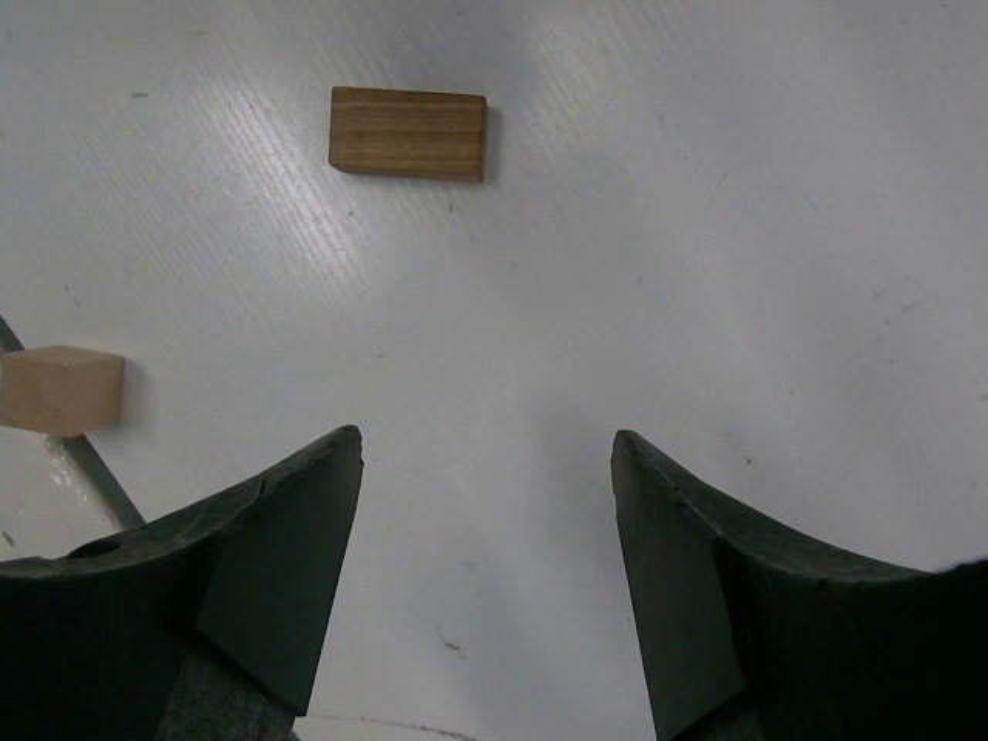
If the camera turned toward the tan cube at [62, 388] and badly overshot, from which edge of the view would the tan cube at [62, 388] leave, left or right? right
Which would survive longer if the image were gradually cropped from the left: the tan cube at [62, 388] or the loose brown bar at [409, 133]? the loose brown bar
